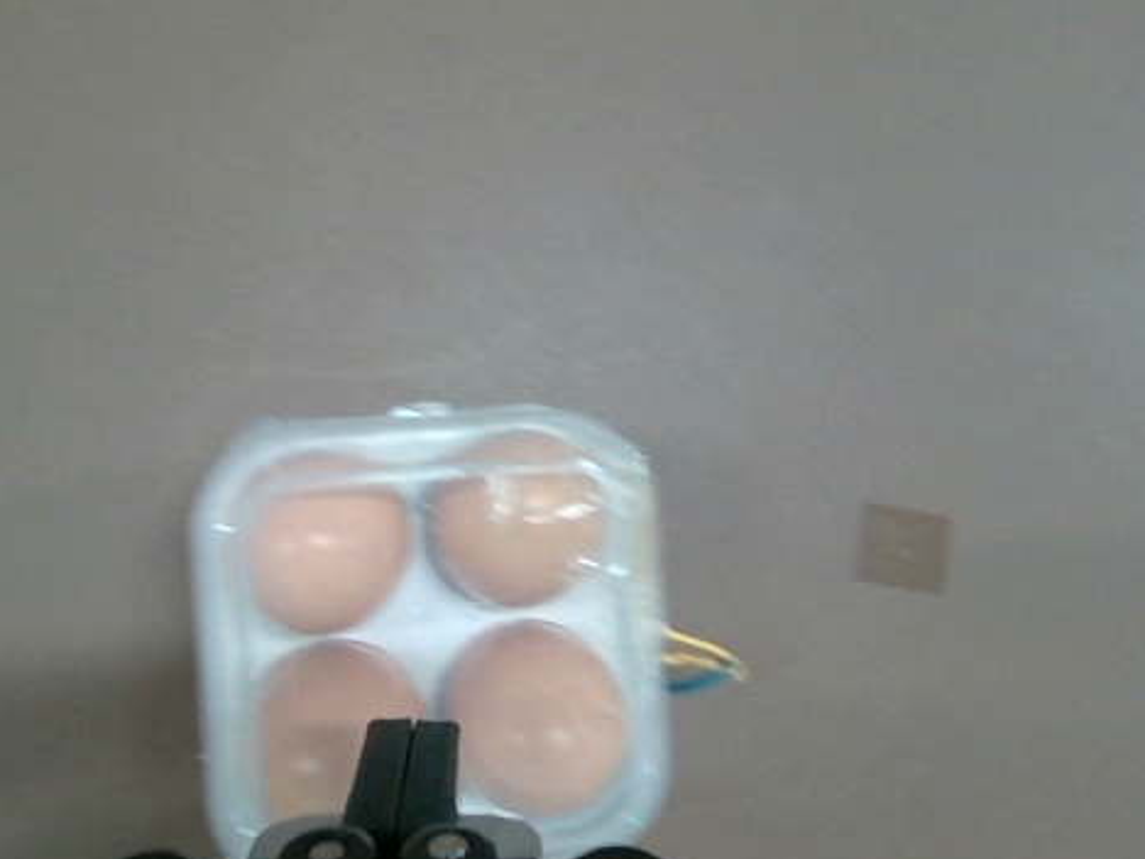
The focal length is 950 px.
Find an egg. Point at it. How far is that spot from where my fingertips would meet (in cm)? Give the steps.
Where the fingertips would meet: pixel (413, 775), depth: about 16.4 cm
Egg: pixel (539, 706), depth: about 20.8 cm
Ahead = object depth - fingertip depth = 20.8 - 16.4 = 4.4 cm
Right of the fingertips: about 2.5 cm
Down from the fingertips: about 0.1 cm
Distance = sqrt(ahead^2 + right^2 + down^2) = sqrt(4.4^2 + 2.5^2 + 0.1^2) = 5.1 cm
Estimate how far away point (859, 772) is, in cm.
27.2
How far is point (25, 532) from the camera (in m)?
0.243
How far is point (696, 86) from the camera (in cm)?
28.4
